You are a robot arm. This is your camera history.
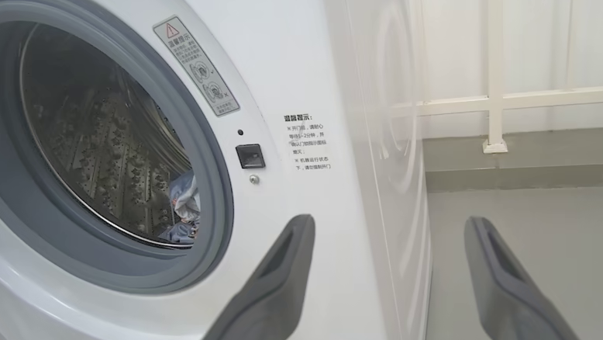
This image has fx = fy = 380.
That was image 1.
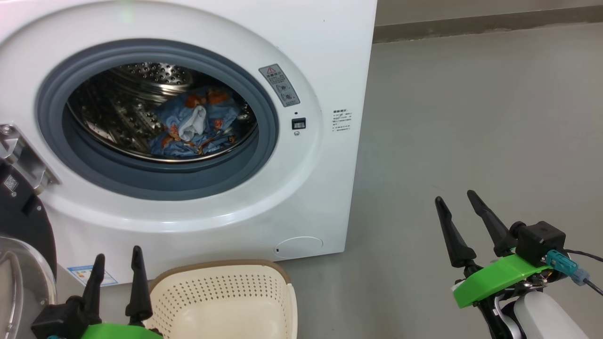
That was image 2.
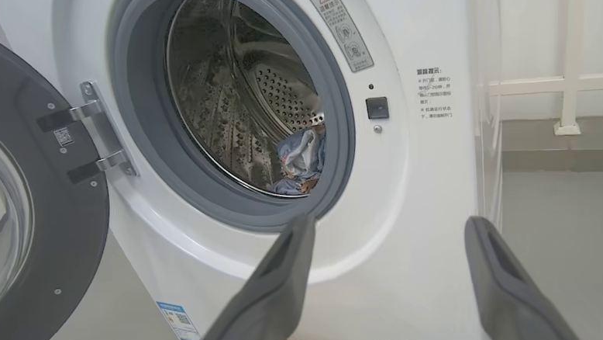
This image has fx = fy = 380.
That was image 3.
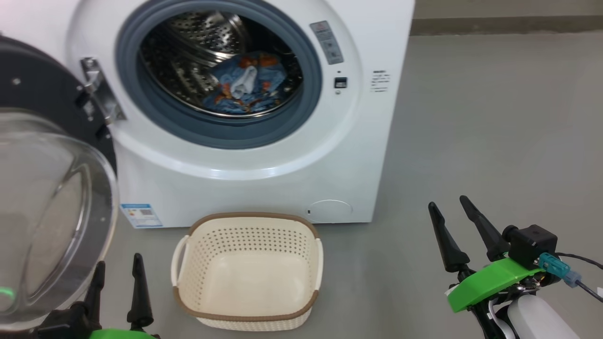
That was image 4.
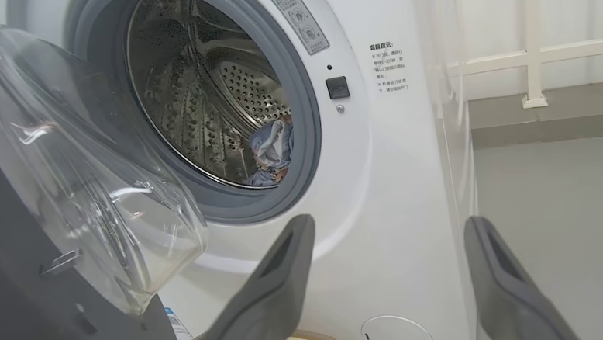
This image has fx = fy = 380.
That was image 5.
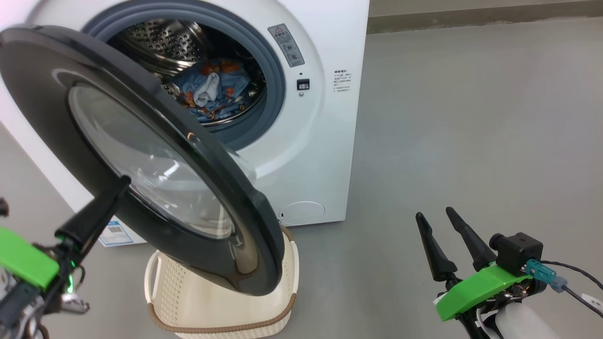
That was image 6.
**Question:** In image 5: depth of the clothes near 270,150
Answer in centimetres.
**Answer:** roughly 63.2 centimeters

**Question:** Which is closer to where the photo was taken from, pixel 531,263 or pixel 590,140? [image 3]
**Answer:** pixel 531,263

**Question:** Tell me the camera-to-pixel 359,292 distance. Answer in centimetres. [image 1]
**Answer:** roughly 35.6 centimeters

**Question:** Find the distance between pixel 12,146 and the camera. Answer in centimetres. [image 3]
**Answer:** roughly 50.2 centimeters

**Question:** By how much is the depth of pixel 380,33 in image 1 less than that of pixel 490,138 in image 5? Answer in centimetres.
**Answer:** 66.8 centimeters

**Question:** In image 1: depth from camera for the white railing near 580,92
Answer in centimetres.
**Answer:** roughly 87.7 centimeters

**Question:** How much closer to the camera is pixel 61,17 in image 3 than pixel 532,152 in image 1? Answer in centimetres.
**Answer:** 47.9 centimeters

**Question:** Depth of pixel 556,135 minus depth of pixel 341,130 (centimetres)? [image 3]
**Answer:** roughly 58.0 centimeters

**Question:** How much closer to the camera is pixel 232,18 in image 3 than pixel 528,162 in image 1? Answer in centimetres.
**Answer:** 20.3 centimeters

